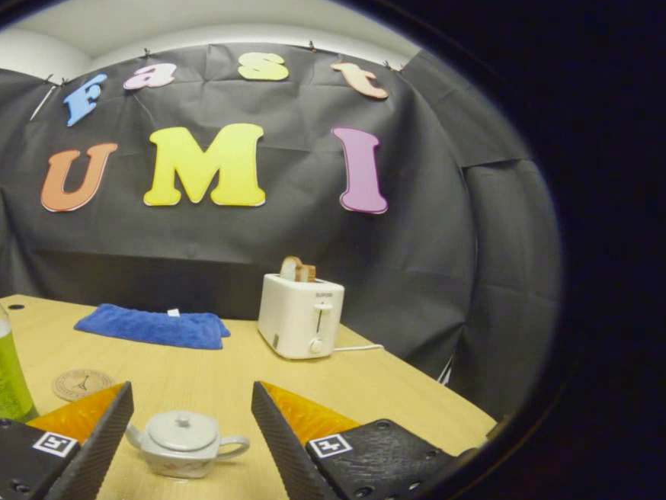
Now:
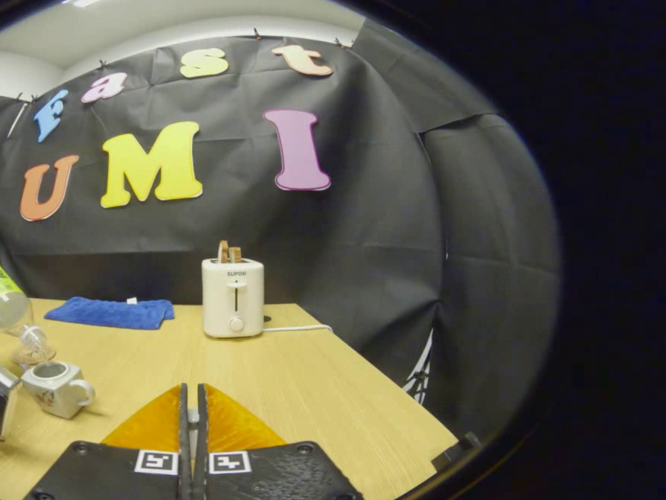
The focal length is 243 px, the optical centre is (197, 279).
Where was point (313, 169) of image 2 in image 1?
[374, 192]
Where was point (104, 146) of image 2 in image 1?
[152, 138]
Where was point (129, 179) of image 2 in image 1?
[180, 177]
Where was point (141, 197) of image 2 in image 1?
[194, 198]
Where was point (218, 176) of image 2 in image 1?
[280, 187]
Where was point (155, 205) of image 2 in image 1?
[208, 209]
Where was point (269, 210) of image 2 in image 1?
[330, 229]
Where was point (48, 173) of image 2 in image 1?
[78, 160]
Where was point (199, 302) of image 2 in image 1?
[252, 318]
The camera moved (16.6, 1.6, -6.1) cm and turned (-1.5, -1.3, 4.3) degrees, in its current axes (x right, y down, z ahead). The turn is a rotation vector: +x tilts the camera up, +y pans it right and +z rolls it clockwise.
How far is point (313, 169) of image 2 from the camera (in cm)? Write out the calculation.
In image 1: (374, 192)
Lens distortion: too large to triangulate
Depth by eye: about 54.0 cm
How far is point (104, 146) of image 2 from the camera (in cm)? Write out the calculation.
In image 1: (152, 138)
Lens distortion: too large to triangulate
Depth by eye: about 73.4 cm
